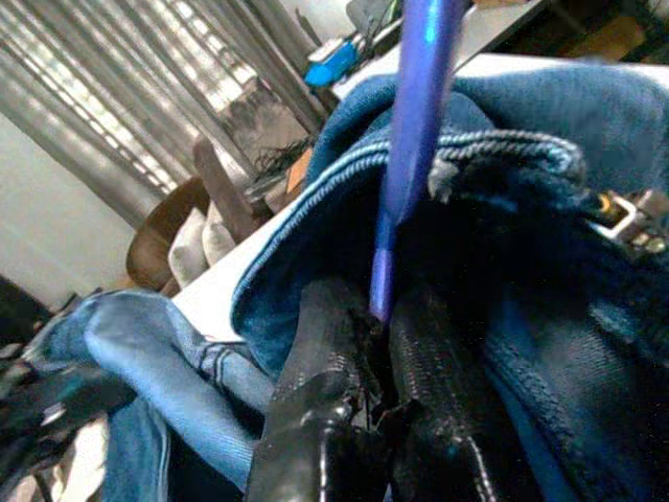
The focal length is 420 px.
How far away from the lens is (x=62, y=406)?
0.207m

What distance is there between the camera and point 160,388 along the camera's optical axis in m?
0.173

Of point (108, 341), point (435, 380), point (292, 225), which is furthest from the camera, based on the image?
point (108, 341)

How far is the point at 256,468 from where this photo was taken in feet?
0.183

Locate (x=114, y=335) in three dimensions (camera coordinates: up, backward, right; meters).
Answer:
(-0.041, -0.199, -0.105)

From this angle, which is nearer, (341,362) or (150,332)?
(341,362)

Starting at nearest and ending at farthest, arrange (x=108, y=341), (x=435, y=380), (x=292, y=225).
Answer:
(x=435, y=380) → (x=292, y=225) → (x=108, y=341)

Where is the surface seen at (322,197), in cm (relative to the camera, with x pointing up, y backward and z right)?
(1.0, -7.8, -0.2)

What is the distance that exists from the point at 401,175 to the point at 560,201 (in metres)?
0.026

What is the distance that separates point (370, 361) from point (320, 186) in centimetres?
3.3

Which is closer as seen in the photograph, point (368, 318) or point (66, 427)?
point (368, 318)

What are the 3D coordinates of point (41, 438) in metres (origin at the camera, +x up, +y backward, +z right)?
(-0.095, -0.210, -0.147)

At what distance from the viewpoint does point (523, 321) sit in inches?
3.82

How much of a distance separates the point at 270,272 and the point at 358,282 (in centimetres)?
2.1

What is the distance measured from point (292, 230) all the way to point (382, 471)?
0.046 m

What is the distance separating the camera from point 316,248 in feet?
0.292

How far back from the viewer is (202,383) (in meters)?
0.180

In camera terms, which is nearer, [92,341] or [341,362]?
[341,362]

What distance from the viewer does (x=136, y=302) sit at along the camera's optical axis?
22.1 centimetres

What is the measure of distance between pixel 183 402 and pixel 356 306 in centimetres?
12.2

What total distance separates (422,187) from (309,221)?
0.091 ft

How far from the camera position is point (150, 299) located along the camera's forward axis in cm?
22.5

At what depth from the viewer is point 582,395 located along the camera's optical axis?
0.087 metres
